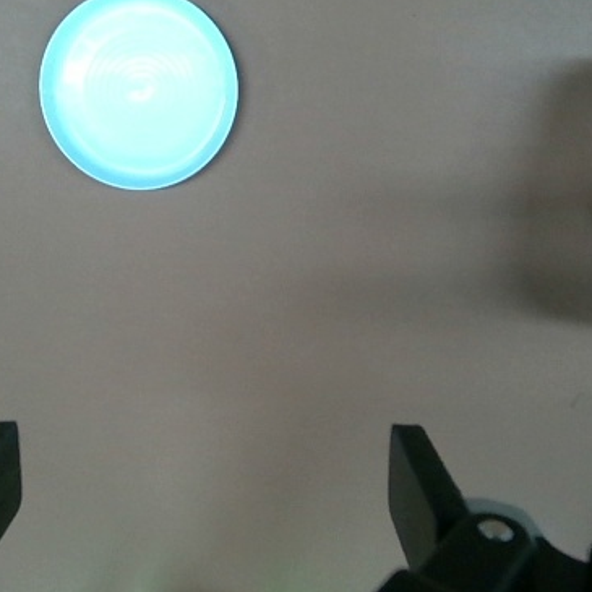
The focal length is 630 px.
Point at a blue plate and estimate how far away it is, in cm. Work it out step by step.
Location: (138, 85)
Opposite edges: (39, 89), (237, 89)
Apparent span = 237 - 39 = 198 px
Real span ~ 18.4 cm
Depth = focal length * real span / apparent span = 630 * 18.4 / 198 = 58.5 cm
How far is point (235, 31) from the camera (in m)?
0.587
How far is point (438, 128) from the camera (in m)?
0.598
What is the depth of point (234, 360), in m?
0.641
